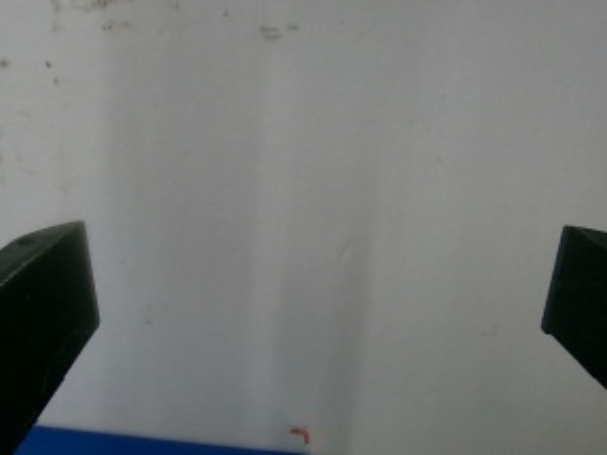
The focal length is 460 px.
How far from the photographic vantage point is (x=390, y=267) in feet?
0.69

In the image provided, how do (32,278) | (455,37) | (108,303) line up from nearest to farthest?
(32,278) < (455,37) < (108,303)

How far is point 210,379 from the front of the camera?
0.737 ft

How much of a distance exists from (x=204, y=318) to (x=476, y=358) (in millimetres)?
129

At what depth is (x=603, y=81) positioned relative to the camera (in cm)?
19.5

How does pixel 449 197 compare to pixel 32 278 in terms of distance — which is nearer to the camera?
pixel 32 278

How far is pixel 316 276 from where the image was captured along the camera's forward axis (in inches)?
8.42

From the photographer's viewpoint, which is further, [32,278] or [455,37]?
[455,37]

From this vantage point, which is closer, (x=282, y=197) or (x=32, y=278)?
(x=32, y=278)

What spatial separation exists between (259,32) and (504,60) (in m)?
0.10

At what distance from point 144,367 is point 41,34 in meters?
0.16

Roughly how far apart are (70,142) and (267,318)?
0.12 m

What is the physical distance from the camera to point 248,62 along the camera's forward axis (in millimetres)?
198

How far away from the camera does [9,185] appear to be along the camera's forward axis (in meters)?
0.21

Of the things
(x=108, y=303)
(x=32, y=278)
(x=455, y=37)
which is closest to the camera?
(x=32, y=278)

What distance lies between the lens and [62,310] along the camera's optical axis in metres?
0.08

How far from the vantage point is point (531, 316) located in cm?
21.4

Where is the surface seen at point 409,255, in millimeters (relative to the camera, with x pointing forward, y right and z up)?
(211, 47, -12)

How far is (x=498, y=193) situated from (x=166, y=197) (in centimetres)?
14.8

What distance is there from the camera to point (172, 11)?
0.20 metres

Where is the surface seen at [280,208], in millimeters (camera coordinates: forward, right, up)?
(209, -11, 9)

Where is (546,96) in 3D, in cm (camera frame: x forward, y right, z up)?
(19.7, 10.1, 5.5)

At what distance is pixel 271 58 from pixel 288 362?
14.1 cm
